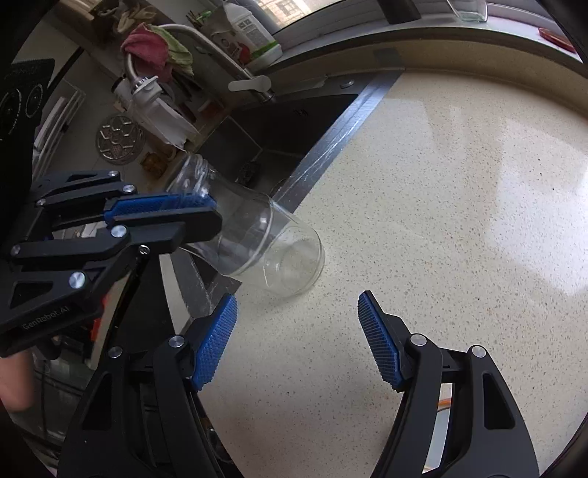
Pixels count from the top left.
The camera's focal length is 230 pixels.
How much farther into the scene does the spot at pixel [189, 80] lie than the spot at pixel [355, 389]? 60.6 cm.
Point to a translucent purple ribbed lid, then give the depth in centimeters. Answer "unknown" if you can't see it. unknown
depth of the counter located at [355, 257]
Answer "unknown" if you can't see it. 16.1 cm.
